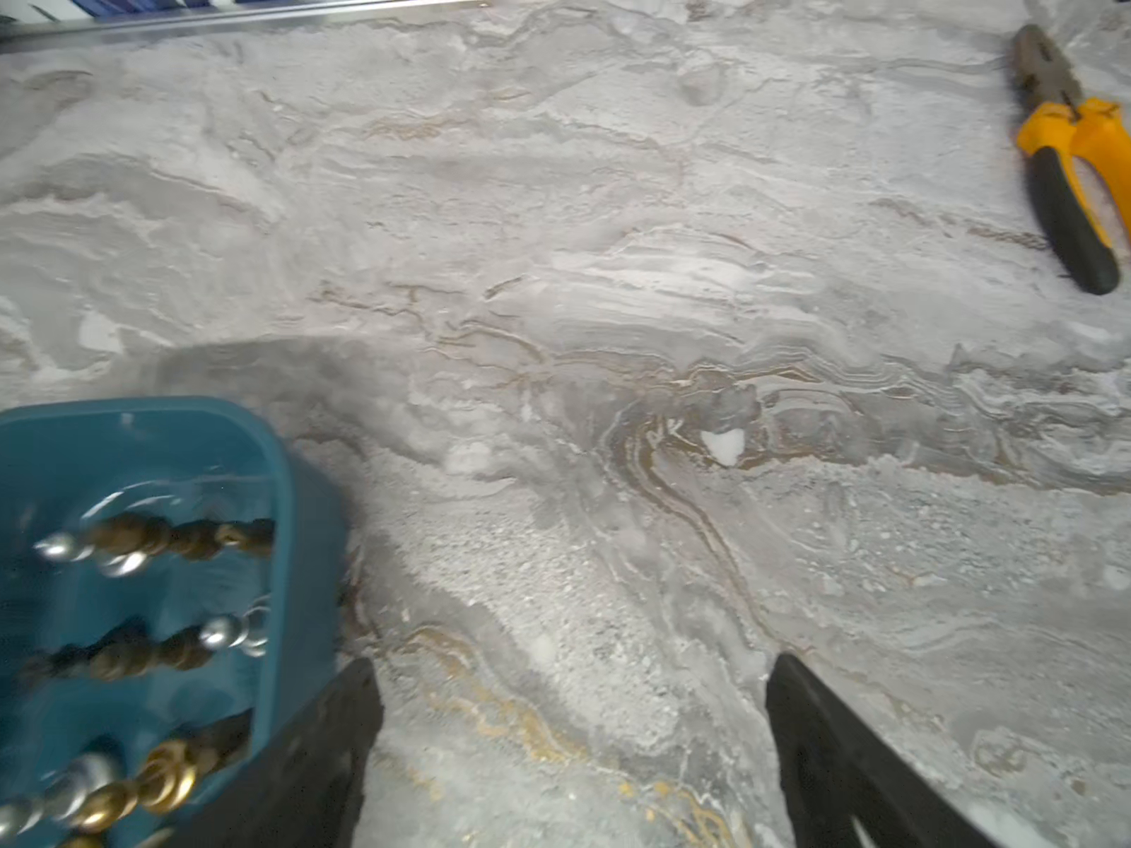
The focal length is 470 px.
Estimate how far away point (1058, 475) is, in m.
0.234
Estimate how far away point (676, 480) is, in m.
0.239
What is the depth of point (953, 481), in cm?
23.4
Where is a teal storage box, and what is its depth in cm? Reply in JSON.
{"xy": [44, 469], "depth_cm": 21.5}
